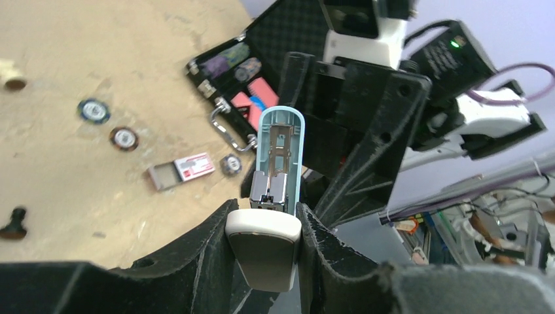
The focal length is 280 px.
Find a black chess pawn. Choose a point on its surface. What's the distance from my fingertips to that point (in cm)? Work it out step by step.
Where the fingertips would meet: pixel (266, 205), depth ≈ 14.8 cm
Black chess pawn: pixel (16, 230), depth ≈ 27.5 cm
Ahead = object depth - fingertip depth = 27.5 - 14.8 = 12.7 cm
Right of the fingertips ≈ -25.3 cm
Down from the fingertips ≈ 4.6 cm
Total distance = sqrt(ahead^2 + right^2 + down^2) = sqrt(12.7^2 + (-25.3)^2 + 4.6^2) = 28.7 cm
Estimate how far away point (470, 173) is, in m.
0.769
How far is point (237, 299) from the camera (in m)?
0.429
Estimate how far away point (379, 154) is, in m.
0.183
